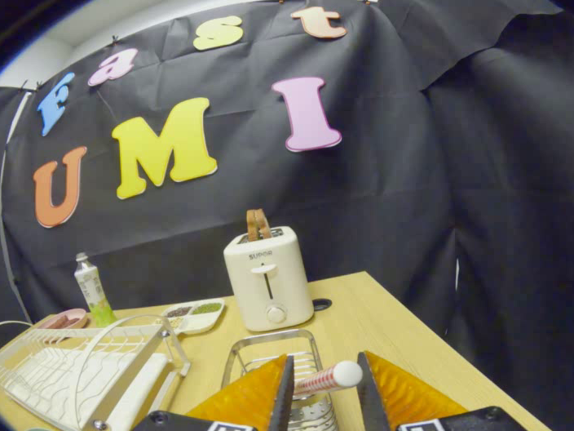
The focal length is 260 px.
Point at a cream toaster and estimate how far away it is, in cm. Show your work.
Position in the image: (265, 261)
Endpoints: (233, 288), (304, 271)
Apparent size = √((304 - 233)² + (288 - 271)²) = 73 px
Physical size ≈ 11.4 cm
Depth = focal length · physical size / apparent size = 260 · 11.4 / 73 = 40.6 cm
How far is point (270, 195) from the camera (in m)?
0.648
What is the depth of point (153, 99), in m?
0.505
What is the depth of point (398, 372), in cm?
11.6
